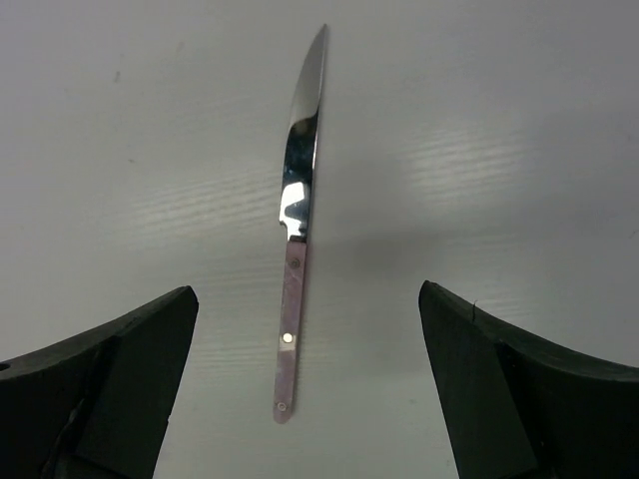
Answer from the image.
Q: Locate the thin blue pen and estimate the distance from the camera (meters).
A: This photo doesn't show any thin blue pen.
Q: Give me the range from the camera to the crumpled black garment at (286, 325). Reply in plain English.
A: I can't find the crumpled black garment in this picture.
